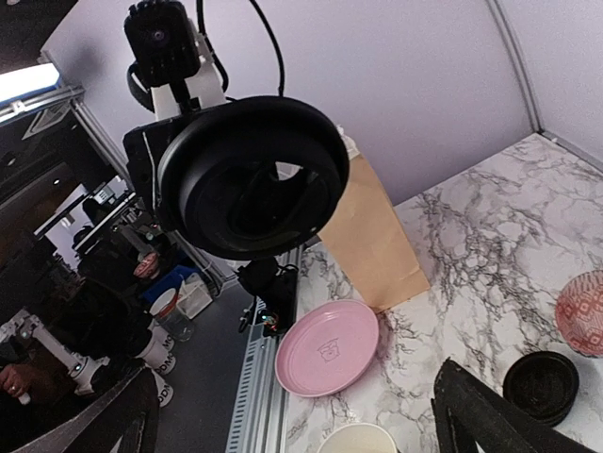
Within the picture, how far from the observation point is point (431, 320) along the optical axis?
0.468 metres

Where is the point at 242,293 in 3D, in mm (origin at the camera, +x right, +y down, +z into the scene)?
(-142, 189, 878)

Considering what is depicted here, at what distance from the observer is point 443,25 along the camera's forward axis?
0.600 meters

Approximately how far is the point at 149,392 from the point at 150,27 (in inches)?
7.02

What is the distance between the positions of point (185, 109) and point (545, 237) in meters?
0.555

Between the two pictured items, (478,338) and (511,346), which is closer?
(511,346)

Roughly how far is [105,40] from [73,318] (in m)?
2.551

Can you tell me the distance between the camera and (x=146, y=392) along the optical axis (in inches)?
3.34

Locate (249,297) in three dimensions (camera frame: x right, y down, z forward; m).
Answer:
(-0.118, 0.192, 0.836)

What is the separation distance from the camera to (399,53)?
643mm

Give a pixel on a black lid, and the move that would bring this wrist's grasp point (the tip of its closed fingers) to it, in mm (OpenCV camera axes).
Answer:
(541, 388), offset (273, 130, 162)

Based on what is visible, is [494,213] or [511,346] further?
[494,213]

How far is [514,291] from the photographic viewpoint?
1.329 feet

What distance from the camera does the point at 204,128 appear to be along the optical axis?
0.117 metres

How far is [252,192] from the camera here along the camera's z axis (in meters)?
0.128

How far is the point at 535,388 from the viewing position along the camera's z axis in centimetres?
26.0

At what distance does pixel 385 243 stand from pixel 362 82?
1.338ft

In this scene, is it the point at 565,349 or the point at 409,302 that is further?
the point at 409,302
